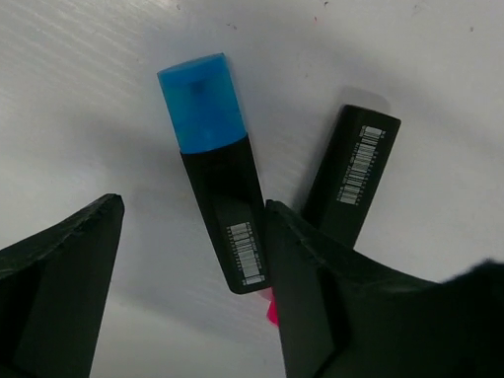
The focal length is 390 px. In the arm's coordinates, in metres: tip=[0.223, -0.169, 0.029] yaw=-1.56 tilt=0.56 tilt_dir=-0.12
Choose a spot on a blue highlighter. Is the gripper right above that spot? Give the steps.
Blue highlighter: at (216, 150)
Going straight down, the gripper lands at: (189, 195)
Gap right in the picture ≈ 0.009 m
Gap up in the picture ≈ 0.021 m
Picture right, in the arm's axes = (cos(yaw), sin(yaw)) = (cos(-1.56), sin(-1.56)) = (0.011, -1.000)
Picture up, in the arm's axes = (-sin(yaw), cos(yaw)) = (1.000, 0.011)
Move = gap right * picture right + gap up * picture up = 0.009 * (0.011, -1.000) + 0.021 * (1.000, 0.011) = (0.021, -0.009) m
Target = tip + move = (0.223, -0.169) + (0.021, -0.009) = (0.244, -0.178) m
Distance to move = sqrt(0.021^2 + (-0.009)^2) = 0.023 m
Lined up (within 0.02 m)? 0.023 >= 0.02, so no
